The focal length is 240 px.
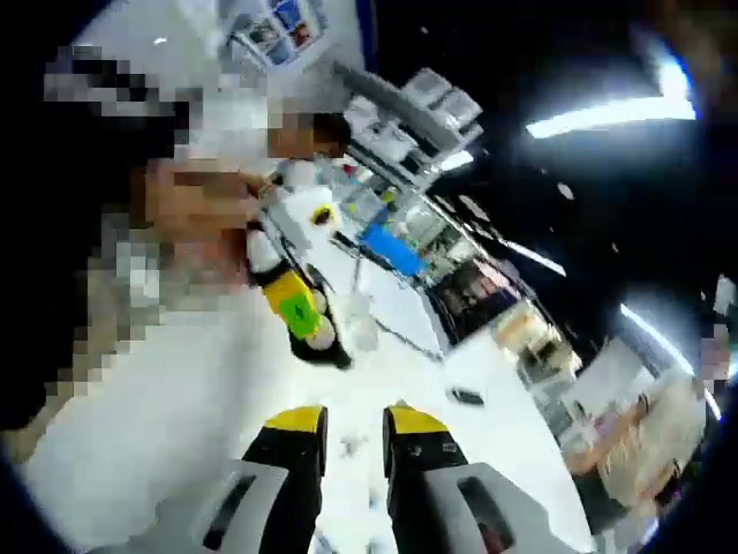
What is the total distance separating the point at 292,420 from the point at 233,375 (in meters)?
0.126

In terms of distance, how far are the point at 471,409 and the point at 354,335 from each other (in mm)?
261

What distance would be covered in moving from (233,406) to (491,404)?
0.513 meters

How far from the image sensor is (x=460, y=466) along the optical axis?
0.056 meters

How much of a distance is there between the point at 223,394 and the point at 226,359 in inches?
1.43

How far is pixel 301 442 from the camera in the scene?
0.072 m

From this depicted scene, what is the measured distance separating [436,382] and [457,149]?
6.245 feet

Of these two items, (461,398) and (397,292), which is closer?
(461,398)

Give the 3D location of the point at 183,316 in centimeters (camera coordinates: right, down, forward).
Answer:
(-16.7, 2.3, 18.6)

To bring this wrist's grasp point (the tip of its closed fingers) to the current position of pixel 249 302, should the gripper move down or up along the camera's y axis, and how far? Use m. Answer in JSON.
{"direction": "up", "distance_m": 0.043}

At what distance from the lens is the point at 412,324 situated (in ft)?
1.637

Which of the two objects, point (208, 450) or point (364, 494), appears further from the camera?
point (364, 494)

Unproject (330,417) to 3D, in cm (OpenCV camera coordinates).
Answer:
(-2.8, 11.9, 20.9)

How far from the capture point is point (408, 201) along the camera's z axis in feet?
5.412

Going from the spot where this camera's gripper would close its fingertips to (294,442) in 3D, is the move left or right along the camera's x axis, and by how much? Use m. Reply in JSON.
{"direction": "left", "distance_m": 0.034}

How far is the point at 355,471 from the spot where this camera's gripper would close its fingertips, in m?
0.110

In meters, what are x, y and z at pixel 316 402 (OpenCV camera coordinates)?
(-0.042, 0.106, 0.215)

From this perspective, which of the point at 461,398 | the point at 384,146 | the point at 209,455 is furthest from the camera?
the point at 384,146

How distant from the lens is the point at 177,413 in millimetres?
119

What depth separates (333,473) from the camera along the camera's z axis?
0.158 m

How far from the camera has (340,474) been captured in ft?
0.525

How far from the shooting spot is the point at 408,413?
0.100m

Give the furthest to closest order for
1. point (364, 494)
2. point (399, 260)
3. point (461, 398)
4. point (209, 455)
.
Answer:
point (399, 260)
point (461, 398)
point (364, 494)
point (209, 455)

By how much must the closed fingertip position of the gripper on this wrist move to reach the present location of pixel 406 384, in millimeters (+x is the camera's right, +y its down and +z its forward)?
(56, 78, 200)

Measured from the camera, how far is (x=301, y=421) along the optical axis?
86 millimetres

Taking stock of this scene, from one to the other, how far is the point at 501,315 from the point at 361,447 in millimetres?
425

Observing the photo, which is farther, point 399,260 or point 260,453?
point 399,260
